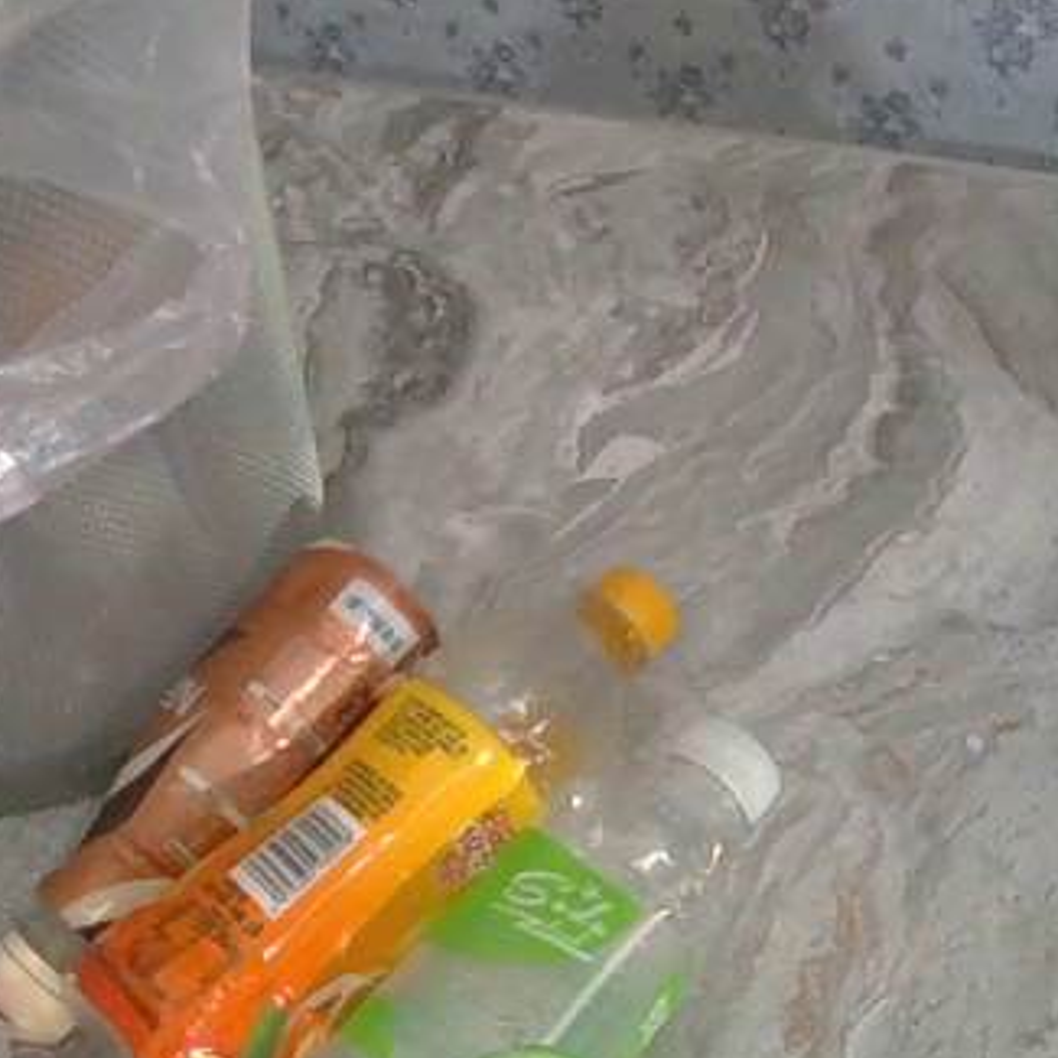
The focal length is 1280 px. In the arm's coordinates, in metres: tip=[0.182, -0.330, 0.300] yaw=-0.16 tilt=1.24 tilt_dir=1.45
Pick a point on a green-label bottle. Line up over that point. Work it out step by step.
Green-label bottle: at (532, 974)
Spot straight below the gripper: below the picture
Gap right in the picture ≈ -0.022 m
Gap up in the picture ≈ 0.092 m
Picture right, in the arm's axes = (cos(yaw), sin(yaw)) = (cos(-0.16), sin(-0.16)) = (0.987, -0.159)
Picture up, in the arm's axes = (-sin(yaw), cos(yaw)) = (0.159, 0.987)
Move = gap right * picture right + gap up * picture up = -0.022 * (0.987, -0.159) + 0.092 * (0.159, 0.987) = (-0.007, 0.094) m
Goal = tip + move = (0.182, -0.330) + (-0.007, 0.094) = (0.175, -0.236) m
Length of the move = sqrt((-0.007)^2 + 0.094^2) = 0.094 m
Already lined up (within 0.02 m)? 0.094 >= 0.02, so no
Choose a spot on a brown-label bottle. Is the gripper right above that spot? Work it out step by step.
Brown-label bottle: at (255, 714)
Spot straight below the gripper: below the picture
Gap right in the picture ≈ -0.104 m
Gap up in the picture ≈ 0.171 m
Picture right, in the arm's axes = (cos(yaw), sin(yaw)) = (cos(-0.16), sin(-0.16)) = (0.987, -0.159)
Picture up, in the arm's axes = (-sin(yaw), cos(yaw)) = (0.159, 0.987)
Move = gap right * picture right + gap up * picture up = -0.104 * (0.987, -0.159) + 0.171 * (0.159, 0.987) = (-0.075, 0.185) m
Goal = tip + move = (0.182, -0.330) + (-0.075, 0.185) = (0.107, -0.145) m
Length of the move = sqrt((-0.075)^2 + 0.185^2) = 0.200 m
Lined up (within 0.02 m)? 0.200 >= 0.02, so no
